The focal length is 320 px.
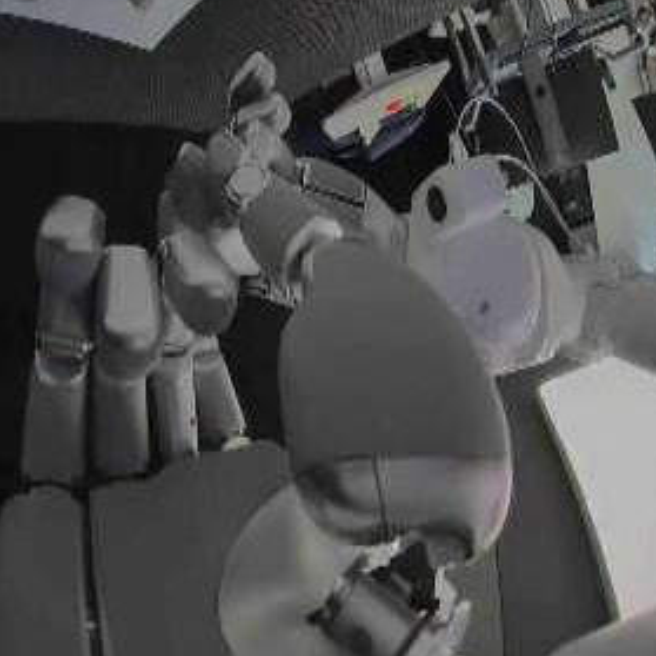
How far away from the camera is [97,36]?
173mm

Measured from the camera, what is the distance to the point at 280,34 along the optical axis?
1.121 feet

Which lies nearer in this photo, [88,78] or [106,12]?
[106,12]

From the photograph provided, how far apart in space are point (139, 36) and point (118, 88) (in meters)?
0.09

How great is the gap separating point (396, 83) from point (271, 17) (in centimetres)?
110.6

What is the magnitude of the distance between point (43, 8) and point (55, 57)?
0.06 m

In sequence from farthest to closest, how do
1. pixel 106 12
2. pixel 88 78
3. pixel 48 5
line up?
pixel 88 78
pixel 106 12
pixel 48 5

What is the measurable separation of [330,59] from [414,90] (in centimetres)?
107.8

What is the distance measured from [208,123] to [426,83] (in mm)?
1206

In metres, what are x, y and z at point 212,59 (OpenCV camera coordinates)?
(-0.137, -0.275, 0.322)

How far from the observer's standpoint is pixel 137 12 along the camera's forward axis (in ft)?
0.58

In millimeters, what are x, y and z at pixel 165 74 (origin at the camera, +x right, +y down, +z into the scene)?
(-189, -248, 294)

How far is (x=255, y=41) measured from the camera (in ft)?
1.08

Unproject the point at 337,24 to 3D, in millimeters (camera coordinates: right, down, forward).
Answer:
(33, -352, 380)

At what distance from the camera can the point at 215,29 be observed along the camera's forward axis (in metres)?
0.27

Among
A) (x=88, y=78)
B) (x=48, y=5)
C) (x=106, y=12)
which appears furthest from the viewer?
(x=88, y=78)

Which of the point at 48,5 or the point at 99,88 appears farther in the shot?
the point at 99,88

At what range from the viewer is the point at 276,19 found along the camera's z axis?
0.31 meters

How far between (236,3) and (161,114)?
0.22 metres

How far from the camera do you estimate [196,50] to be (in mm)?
284

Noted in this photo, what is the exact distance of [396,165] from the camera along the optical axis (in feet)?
9.04

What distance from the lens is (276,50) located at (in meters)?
0.38
